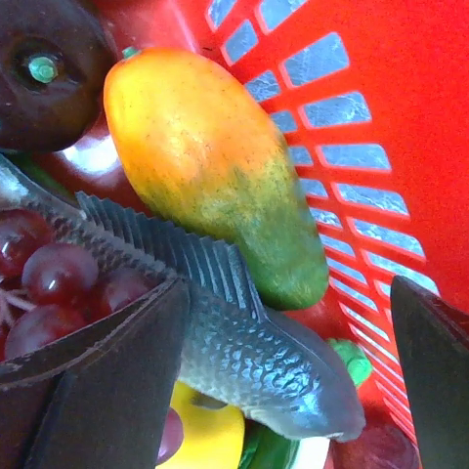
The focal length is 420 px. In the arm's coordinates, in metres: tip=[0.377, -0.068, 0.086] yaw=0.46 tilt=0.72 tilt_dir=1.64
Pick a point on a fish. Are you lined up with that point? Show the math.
Fish: at (261, 366)
Going straight down, the gripper lands at: (277, 277)
Gap right in the picture ~ -0.012 m
Gap up in the picture ~ -0.026 m
Picture right, in the arm's axes = (cos(yaw), sin(yaw)) = (cos(0.46), sin(0.46)) = (0.896, 0.444)
Picture up, in the arm's axes = (-sin(yaw), cos(yaw)) = (-0.444, 0.896)
Move = gap right * picture right + gap up * picture up = -0.012 * (0.896, 0.444) + (-0.026) * (-0.444, 0.896) = (0.001, -0.029) m
New position = tip + move = (0.377, -0.068) + (0.001, -0.029) = (0.378, -0.097) m
Distance to move = sqrt(0.001**2 + (-0.029)**2) = 0.029 m
Lined up (within 0.02 m)? 0.029 >= 0.02, so no
